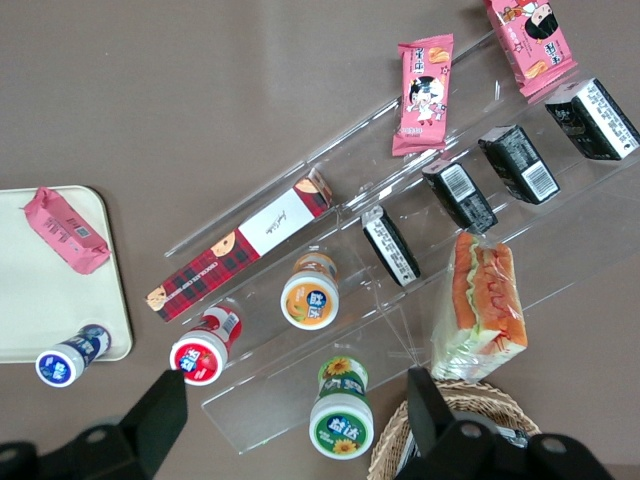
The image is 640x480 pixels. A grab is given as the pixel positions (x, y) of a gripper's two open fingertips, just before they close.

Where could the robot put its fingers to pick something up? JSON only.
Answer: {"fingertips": [[389, 100], [450, 99]]}

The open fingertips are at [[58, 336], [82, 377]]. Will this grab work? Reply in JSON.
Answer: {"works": true}

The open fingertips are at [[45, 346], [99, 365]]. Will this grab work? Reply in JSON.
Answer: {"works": true}

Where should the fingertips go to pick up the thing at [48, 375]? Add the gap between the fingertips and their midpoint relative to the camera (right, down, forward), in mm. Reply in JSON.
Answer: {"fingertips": [[53, 336], [90, 376]], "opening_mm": 75, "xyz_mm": [-354, 163, 535]}

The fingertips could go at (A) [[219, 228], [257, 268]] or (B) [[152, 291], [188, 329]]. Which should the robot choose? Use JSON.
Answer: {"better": "A", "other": "off_balance"}

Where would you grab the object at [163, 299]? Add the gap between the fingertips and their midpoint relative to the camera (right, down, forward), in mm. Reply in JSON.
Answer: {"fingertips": [[223, 225], [256, 268]], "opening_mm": 63, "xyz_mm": [-98, 8, 448]}

